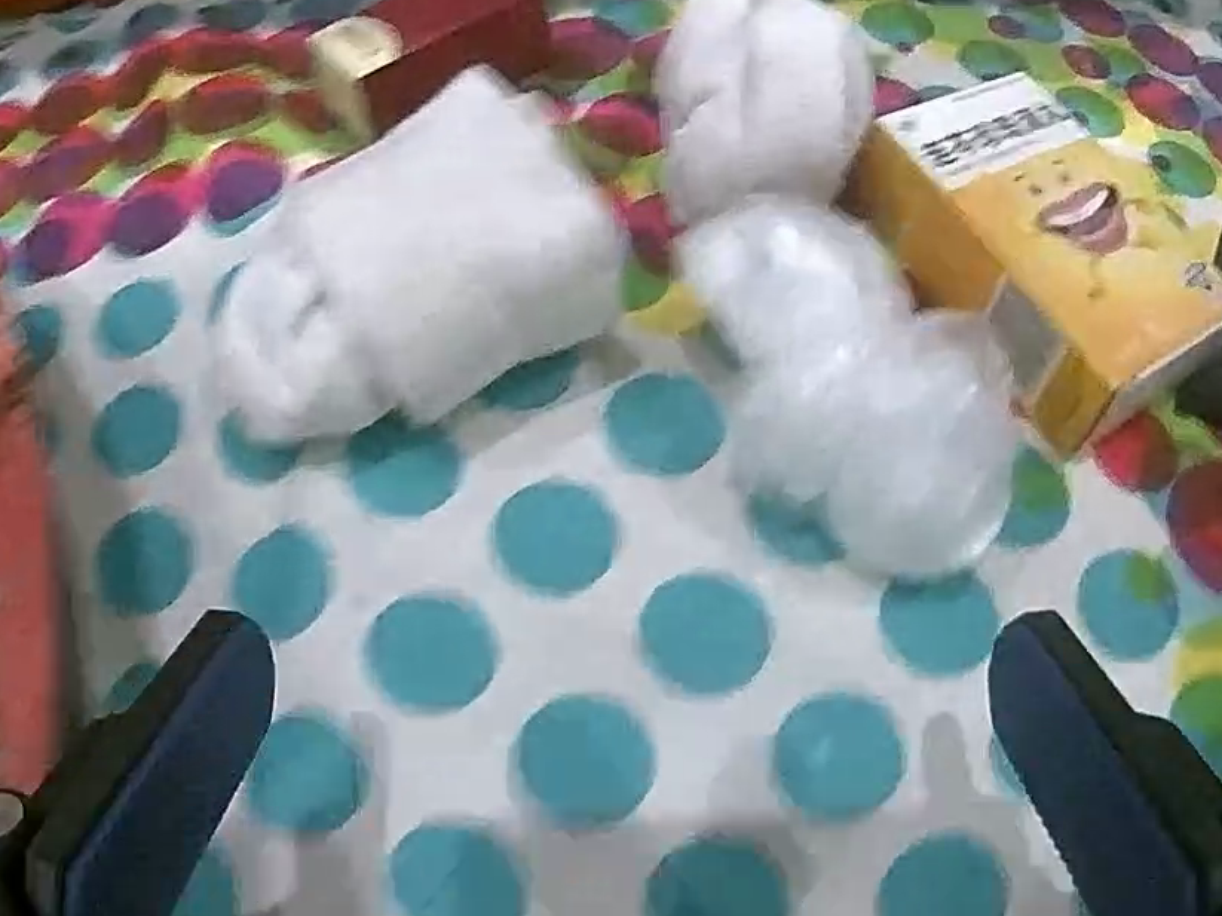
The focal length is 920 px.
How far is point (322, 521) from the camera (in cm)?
18.0
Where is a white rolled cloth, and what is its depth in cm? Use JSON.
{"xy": [429, 265], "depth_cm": 16.0}
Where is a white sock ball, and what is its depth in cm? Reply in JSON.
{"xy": [763, 94], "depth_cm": 19.3}
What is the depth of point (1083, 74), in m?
0.267
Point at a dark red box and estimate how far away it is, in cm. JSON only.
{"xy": [459, 42], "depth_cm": 23.3}
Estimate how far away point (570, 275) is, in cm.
16.7
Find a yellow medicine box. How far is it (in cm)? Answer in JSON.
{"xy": [1053, 250], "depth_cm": 18.2}
